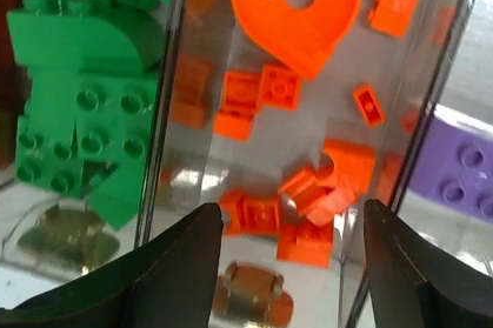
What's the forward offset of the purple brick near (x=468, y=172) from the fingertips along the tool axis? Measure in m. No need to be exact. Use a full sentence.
Ignoring sideways offset, the purple brick near (x=468, y=172) is ahead of the fingertips along the gripper's axis by 0.03 meters.
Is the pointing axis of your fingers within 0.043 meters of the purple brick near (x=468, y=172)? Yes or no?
no
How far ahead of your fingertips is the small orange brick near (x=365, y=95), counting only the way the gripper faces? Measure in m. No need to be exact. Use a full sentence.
Depth-wise, along the approach, the small orange brick near (x=365, y=95) lies in front of the fingers by 0.06 meters.
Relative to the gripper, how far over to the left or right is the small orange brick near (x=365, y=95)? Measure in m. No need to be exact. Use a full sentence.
To line the gripper up with the small orange brick near (x=365, y=95), it needs to move 0.03 meters right.
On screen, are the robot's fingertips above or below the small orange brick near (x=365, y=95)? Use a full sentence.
The robot's fingertips appear below the small orange brick near (x=365, y=95) in the picture.
